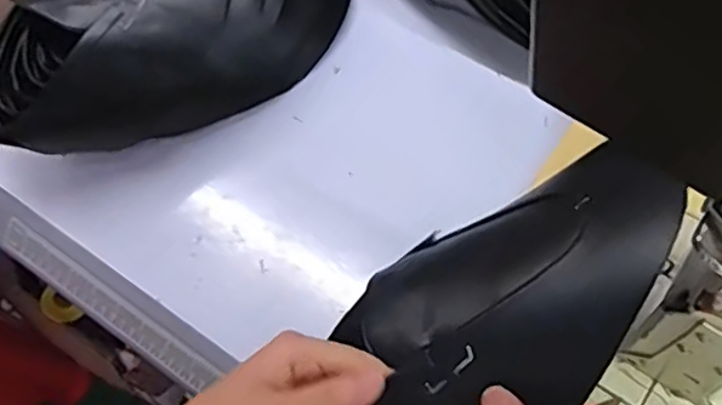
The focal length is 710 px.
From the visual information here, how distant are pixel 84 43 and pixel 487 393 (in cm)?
37.6

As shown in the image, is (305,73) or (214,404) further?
(305,73)

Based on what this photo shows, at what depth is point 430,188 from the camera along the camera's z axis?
549 millimetres

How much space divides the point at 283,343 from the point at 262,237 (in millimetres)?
200

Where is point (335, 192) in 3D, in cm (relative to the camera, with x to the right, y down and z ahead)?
(-1.7, -0.7, 55.4)

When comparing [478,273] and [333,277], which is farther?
[333,277]

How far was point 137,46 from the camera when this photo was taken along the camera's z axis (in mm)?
533

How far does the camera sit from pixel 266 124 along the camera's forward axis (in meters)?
0.591

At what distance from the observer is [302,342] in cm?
35.2

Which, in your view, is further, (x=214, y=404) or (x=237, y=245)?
(x=237, y=245)

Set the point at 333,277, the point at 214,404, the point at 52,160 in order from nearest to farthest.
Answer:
the point at 214,404 → the point at 333,277 → the point at 52,160

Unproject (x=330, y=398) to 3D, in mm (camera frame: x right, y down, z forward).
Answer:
(-13, 92, 331)

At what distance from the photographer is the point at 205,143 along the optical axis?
0.590 m

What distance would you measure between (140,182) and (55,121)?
7.9cm

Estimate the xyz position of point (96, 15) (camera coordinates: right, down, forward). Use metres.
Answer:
(-0.182, -0.130, 0.527)

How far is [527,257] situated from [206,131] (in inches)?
13.16

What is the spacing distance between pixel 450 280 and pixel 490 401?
0.249ft

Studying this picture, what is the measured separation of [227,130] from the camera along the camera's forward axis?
1.950ft

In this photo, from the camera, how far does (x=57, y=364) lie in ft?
4.555

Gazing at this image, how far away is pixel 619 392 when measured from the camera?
1.431 ft

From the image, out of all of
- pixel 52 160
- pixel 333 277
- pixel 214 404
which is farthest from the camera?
pixel 52 160

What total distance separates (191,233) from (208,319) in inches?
2.96

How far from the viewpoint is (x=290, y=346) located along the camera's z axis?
13.80 inches
